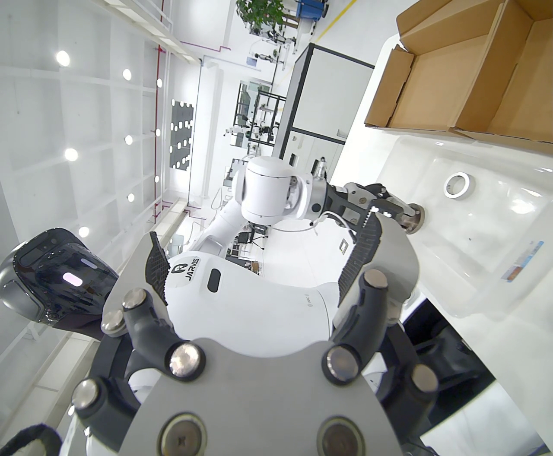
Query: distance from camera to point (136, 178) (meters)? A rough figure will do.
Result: 5.31
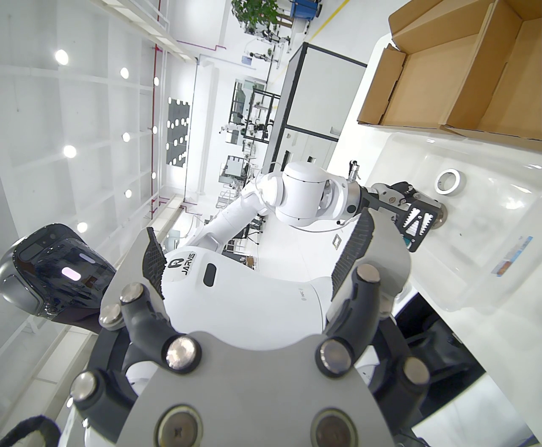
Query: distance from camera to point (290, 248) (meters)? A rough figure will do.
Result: 3.57
